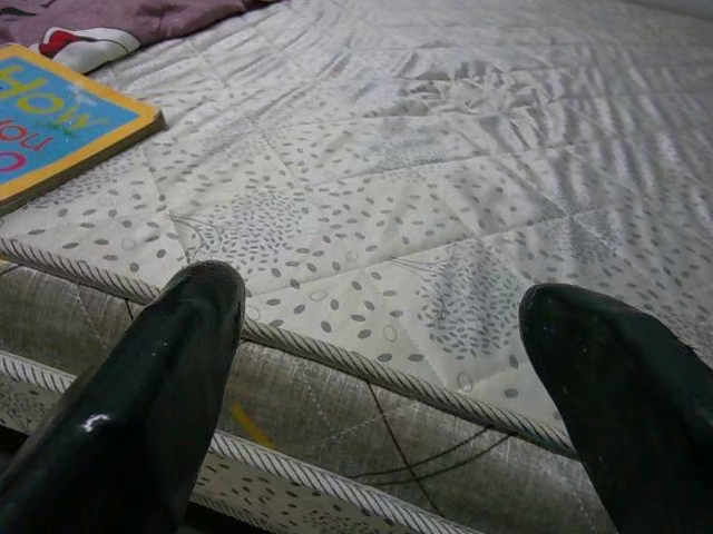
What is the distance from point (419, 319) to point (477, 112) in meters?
0.325

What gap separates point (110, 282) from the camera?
0.841 ft

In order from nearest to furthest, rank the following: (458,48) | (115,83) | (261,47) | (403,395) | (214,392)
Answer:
1. (214,392)
2. (403,395)
3. (115,83)
4. (261,47)
5. (458,48)

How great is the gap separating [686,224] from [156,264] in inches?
16.91

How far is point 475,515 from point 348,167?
10.69 inches

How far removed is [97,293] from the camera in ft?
0.838

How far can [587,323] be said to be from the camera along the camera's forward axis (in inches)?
3.04

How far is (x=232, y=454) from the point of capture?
26.1cm

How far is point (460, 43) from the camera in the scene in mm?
680

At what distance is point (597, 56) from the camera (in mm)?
739

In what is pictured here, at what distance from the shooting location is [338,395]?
0.775 feet

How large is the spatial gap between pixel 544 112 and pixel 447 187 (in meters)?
0.237

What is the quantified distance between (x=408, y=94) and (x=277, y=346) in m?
0.377

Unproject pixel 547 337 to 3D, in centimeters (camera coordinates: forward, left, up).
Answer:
(9.0, -3.8, -1.4)

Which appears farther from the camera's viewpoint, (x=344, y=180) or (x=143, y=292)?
(x=344, y=180)

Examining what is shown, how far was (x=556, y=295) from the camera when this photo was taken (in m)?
0.090

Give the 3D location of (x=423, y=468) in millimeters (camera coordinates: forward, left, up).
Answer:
(232, -33, -104)

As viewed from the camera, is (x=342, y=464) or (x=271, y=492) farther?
(x=271, y=492)

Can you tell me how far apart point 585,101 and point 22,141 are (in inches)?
23.82

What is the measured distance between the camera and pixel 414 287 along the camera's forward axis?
288mm

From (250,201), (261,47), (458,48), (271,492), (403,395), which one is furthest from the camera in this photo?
(458,48)

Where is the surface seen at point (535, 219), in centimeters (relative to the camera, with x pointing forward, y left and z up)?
(36.2, -14.1, 3.8)

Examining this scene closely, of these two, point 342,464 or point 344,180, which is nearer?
point 342,464
